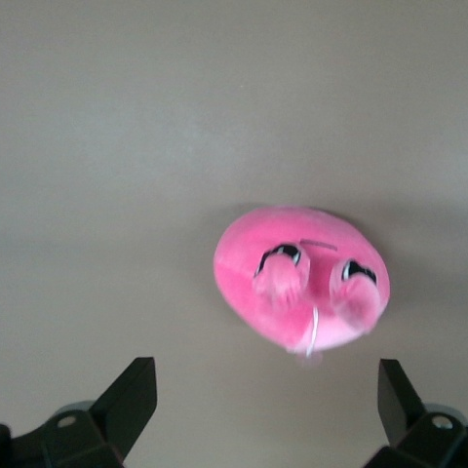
The small plush lies to the gripper's right.
